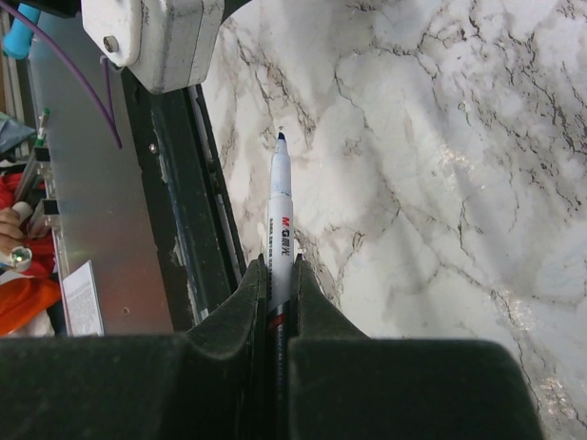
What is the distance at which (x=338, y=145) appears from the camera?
25.6cm

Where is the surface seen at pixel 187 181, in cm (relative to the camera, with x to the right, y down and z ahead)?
(-11.3, -4.2, 40.1)

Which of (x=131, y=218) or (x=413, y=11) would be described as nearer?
(x=413, y=11)

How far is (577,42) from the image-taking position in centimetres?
16.0

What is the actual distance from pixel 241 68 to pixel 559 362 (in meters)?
0.30

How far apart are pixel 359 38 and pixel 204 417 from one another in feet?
0.81

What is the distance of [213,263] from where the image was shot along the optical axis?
375 mm

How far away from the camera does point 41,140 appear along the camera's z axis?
0.80 meters

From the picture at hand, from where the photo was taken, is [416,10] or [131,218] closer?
[416,10]

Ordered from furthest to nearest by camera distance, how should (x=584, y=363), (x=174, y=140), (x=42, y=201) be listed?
(x=42, y=201)
(x=174, y=140)
(x=584, y=363)

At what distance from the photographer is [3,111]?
1966 mm

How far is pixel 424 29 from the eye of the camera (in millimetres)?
208

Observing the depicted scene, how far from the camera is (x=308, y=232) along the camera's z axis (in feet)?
0.92

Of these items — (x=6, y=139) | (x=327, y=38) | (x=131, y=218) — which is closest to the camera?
(x=327, y=38)

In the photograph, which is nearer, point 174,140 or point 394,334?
point 394,334

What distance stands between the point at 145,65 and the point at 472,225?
17.1 cm

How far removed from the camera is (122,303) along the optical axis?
0.54 m

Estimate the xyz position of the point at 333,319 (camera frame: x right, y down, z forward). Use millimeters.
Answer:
(9, 23, 86)

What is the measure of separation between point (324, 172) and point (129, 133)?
336 mm

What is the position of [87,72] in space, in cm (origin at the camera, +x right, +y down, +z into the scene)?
(-32.7, -23.4, 59.2)

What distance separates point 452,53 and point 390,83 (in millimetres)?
39

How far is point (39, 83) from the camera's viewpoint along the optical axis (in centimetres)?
81.4

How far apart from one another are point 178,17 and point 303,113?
169 mm
